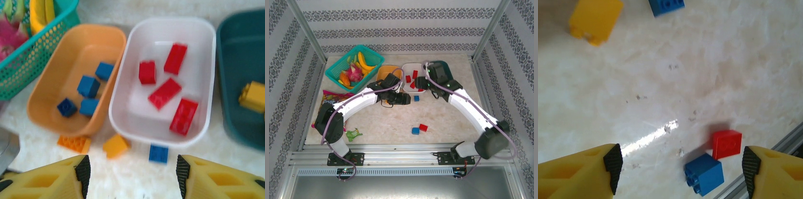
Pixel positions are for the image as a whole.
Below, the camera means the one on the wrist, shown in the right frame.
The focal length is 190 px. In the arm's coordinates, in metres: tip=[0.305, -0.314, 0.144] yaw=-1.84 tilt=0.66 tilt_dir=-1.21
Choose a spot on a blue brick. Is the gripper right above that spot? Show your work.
Blue brick: at (704, 173)
Going straight down, the gripper lands at: (618, 108)
Gap right in the image ≈ 0.095 m
Gap up in the image ≈ -0.087 m
Image right, in the arm's axes = (cos(yaw), sin(yaw)) = (cos(-1.84), sin(-1.84)) = (-0.266, -0.964)
Image up, in the arm's axes = (-sin(yaw), cos(yaw)) = (0.964, -0.266)
Move = gap right × image right + gap up × image up = 0.095 × (-0.266, -0.964) + (-0.087) × (0.964, -0.266) = (-0.109, -0.068) m
New position = tip + move = (0.305, -0.314) + (-0.109, -0.068) = (0.196, -0.382) m
Distance to move = √((-0.109)² + (-0.068)²) = 0.128 m
Lined up (within 0.02 m)? 0.128 ≥ 0.02, so no
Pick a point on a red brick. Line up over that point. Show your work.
Red brick: at (726, 144)
Going straight down, the gripper lands at: (618, 108)
Gap right in the image ≈ 0.139 m
Gap up in the image ≈ -0.061 m
Image right, in the arm's axes = (cos(yaw), sin(yaw)) = (cos(-1.84), sin(-1.84)) = (-0.266, -0.964)
Image up, in the arm's axes = (-sin(yaw), cos(yaw)) = (0.964, -0.266)
Move = gap right × image right + gap up × image up = 0.139 × (-0.266, -0.964) + (-0.061) × (0.964, -0.266) = (-0.096, -0.118) m
New position = tip + move = (0.305, -0.314) + (-0.096, -0.118) = (0.209, -0.432) m
Distance to move = √((-0.096)² + (-0.118)²) = 0.152 m
Lined up already (within 0.02 m)? 0.152 ≥ 0.02, so no
